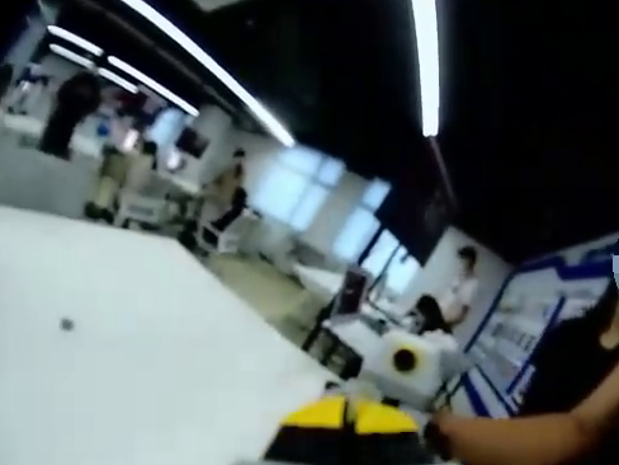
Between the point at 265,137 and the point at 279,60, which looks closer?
the point at 279,60

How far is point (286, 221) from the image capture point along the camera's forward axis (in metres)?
4.86

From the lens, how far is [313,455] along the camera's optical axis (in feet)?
0.19

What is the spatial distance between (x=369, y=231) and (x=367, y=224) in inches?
5.53

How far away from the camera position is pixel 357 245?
4.39 meters

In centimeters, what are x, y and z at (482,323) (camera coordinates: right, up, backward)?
(257.1, -130.0, -319.3)

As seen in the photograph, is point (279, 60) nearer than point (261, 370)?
No

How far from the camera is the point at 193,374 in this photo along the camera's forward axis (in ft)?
1.55

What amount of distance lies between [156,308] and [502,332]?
3281mm

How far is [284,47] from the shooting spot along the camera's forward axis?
9.154ft

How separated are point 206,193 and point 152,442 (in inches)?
133.22

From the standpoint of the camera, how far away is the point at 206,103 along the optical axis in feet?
16.34

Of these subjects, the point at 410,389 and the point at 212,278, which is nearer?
the point at 410,389

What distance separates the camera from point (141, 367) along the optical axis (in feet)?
1.30

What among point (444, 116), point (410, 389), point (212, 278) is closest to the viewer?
point (410, 389)

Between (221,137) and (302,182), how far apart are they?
2.31m

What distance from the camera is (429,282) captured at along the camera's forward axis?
3.79 meters

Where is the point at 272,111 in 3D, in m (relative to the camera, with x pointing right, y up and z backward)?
(-0.773, 2.326, -4.706)

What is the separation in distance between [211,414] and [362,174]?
15.111 feet

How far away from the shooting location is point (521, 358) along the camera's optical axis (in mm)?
1576

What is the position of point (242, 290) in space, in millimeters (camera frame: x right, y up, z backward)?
(-798, -656, -3030)

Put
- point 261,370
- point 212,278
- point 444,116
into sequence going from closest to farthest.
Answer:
1. point 261,370
2. point 212,278
3. point 444,116

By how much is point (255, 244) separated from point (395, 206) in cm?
417.0
